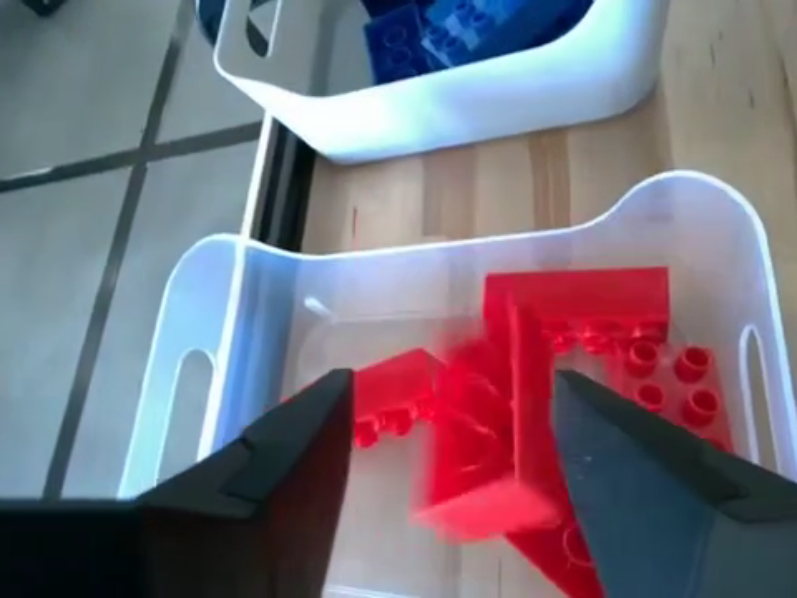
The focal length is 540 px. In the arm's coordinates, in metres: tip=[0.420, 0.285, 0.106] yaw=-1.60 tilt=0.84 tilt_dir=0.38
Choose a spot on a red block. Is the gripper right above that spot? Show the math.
Red block: at (392, 382)
Spot straight below the gripper: (560, 459)
Offset right in the picture ≈ -0.055 m
Offset up in the picture ≈ 0.028 m
Picture right, in the arm's axes = (cos(yaw), sin(yaw)) = (cos(-1.60), sin(-1.60)) = (-0.029, -1.000)
Picture up, in the arm's axes = (-sin(yaw), cos(yaw)) = (1.000, -0.029)
Move = offset right * picture right + offset up * picture up = -0.055 * (-0.029, -1.000) + 0.028 * (1.000, -0.029) = (0.030, 0.054) m
New position = tip + move = (0.420, 0.285) + (0.030, 0.054) = (0.450, 0.339) m
Distance to move = sqrt(0.030^2 + 0.054^2) = 0.062 m
Lined up (within 0.02 m)? 0.062 >= 0.02, so no
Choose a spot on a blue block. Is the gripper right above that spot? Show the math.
Blue block: at (399, 57)
Spot straight below the gripper: (560, 459)
Offset right in the picture ≈ -0.054 m
Offset up in the picture ≈ 0.200 m
Picture right, in the arm's axes = (cos(yaw), sin(yaw)) = (cos(-1.60), sin(-1.60)) = (-0.029, -1.000)
Picture up, in the arm's axes = (-sin(yaw), cos(yaw)) = (1.000, -0.029)
Move = offset right * picture right + offset up * picture up = -0.054 * (-0.029, -1.000) + 0.200 * (1.000, -0.029) = (0.202, 0.048) m
New position = tip + move = (0.420, 0.285) + (0.202, 0.048) = (0.622, 0.333) m
Distance to move = sqrt(0.202^2 + 0.048^2) = 0.208 m
Lined up (within 0.02 m)? 0.208 >= 0.02, so no
